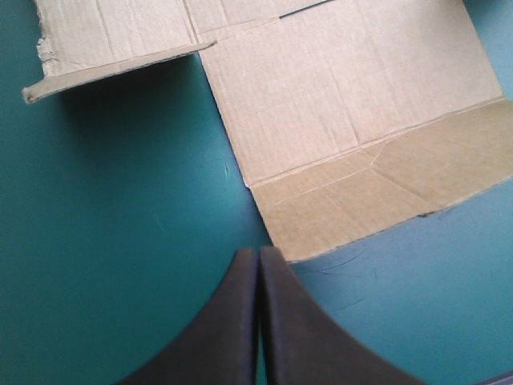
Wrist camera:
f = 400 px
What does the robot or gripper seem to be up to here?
It may be getting ready to handle or fold the cardboard, though the photo alone doesn't make that certain.

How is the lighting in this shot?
The light is fairly soft, with the surface darker on the left and brighter toward the lower right.

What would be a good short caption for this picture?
Flattened cardboard on a dark teal surface

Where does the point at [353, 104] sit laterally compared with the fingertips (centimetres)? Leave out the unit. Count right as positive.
+6.2

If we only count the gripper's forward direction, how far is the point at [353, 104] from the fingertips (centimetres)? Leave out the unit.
14.6

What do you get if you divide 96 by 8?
Dividing 96 by 8 gives 12.

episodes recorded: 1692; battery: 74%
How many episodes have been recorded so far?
1692 episodes

